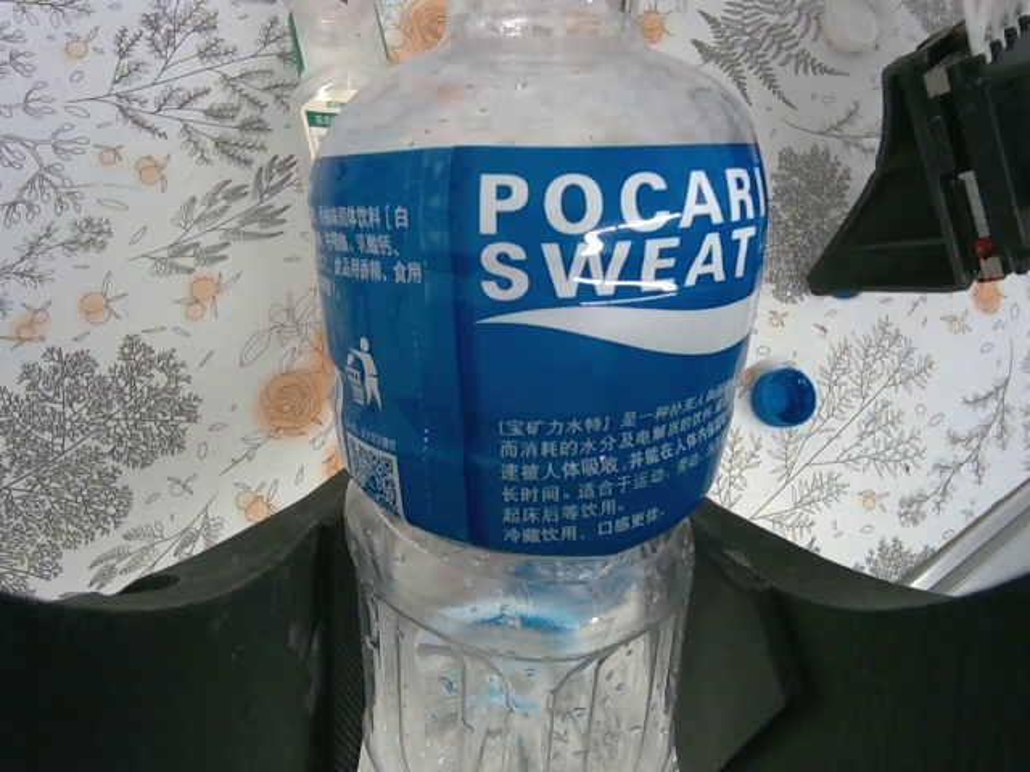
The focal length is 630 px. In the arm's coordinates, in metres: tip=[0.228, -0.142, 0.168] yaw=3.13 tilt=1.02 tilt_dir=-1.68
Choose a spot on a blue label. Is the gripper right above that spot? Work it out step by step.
Blue label: at (531, 322)
Where the gripper would land: (514, 466)
Gap right in the picture ≈ -0.012 m (as if seen from straight overhead; perspective puts the point's pixel right of the landing spot)
Gap up in the picture ≈ 0.014 m
Picture right, in the arm's axes = (cos(yaw), sin(yaw)) = (cos(3.13), sin(3.13)) = (-1.000, 0.012)
Picture up, in the arm's axes = (-sin(yaw), cos(yaw)) = (-0.012, -1.000)
Move = gap right × picture right + gap up × picture up = -0.012 × (-1.000, 0.012) + 0.014 × (-0.012, -1.000) = (0.012, -0.014) m
Goal = tip + move = (0.228, -0.142) + (0.012, -0.014) = (0.240, -0.156) m
Distance to move = √(0.012² + (-0.014)²) = 0.018 m
Lined up (within 0.02 m)? 0.018 < 0.02, so yes
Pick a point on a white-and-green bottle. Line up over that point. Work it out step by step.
White-and-green bottle: at (330, 66)
Where the gripper would land: (514, 466)
Gap right in the picture ≈ -0.065 m
Gap up in the picture ≈ 0.173 m
Picture right, in the arm's axes = (cos(yaw), sin(yaw)) = (cos(3.13), sin(3.13)) = (-1.000, 0.012)
Picture up, in the arm's axes = (-sin(yaw), cos(yaw)) = (-0.012, -1.000)
Move = gap right × picture right + gap up × picture up = -0.065 × (-1.000, 0.012) + 0.173 × (-0.012, -1.000) = (0.063, -0.174) m
Goal = tip + move = (0.228, -0.142) + (0.063, -0.174) = (0.291, -0.316) m
Distance to move = √(0.063² + (-0.174)²) = 0.185 m
Already lined up (within 0.02 m)? 0.185 ≥ 0.02, so no
